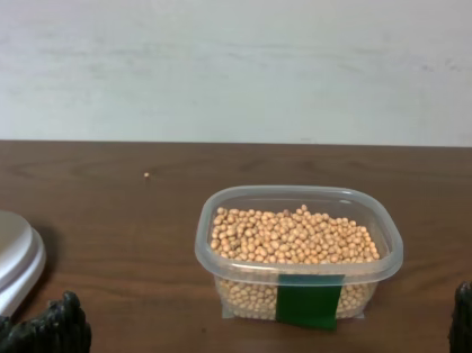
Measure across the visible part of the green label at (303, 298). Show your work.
Actual span ~ 4.5 cm
Edges: (277, 295), (337, 303)
Apparent span = sqrt((337 - 277)**2 + (303 - 295)**2) = 61 px
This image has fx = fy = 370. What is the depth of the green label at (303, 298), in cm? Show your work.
Depth = focal length * actual span / apparent span = 370 * 4.5 / 61 = 27.3 cm
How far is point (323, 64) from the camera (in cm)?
55.5
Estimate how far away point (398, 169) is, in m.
0.545
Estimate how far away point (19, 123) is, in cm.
58.9
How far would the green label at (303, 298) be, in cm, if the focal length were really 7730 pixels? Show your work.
Depth = focal length * actual span / apparent span = 7730 * 4.5 / 61 = 570.2 cm
